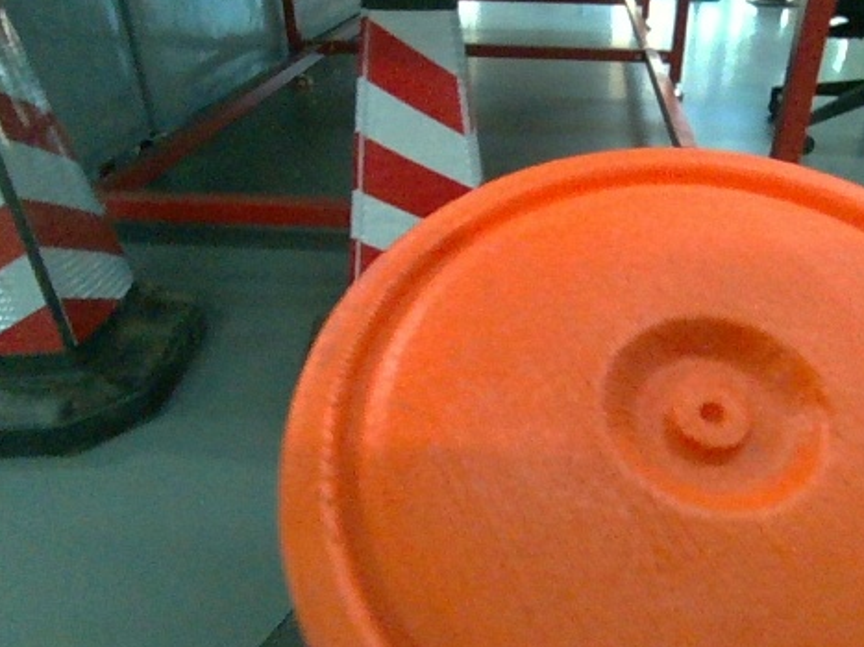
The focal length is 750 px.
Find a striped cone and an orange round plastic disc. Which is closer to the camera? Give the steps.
Striped cone: pixel (417, 159), depth ≈ 88.9 cm
Orange round plastic disc: pixel (685, 450), depth ≈ 7.7 cm
Depths: 7.7 < 88.9
Closer: orange round plastic disc
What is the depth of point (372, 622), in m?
0.07
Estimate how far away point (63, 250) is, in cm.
94.7
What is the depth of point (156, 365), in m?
1.01
